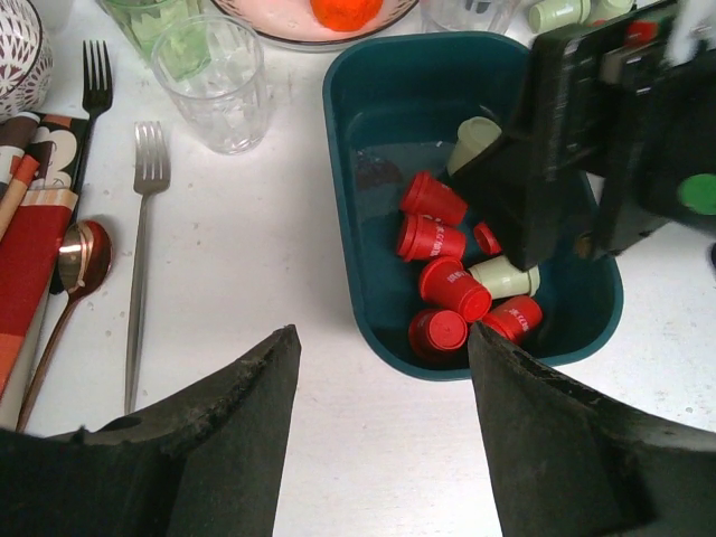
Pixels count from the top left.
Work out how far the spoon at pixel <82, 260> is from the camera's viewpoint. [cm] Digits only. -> 30.1
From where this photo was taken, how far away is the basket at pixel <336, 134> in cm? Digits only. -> 29.1
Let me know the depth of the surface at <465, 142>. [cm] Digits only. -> 31.6
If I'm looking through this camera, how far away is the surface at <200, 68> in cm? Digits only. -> 33.1
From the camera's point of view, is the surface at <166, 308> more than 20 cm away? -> yes
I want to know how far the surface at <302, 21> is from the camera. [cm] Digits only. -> 38.9
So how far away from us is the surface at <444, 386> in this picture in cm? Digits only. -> 30.3
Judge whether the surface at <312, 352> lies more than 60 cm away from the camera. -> no
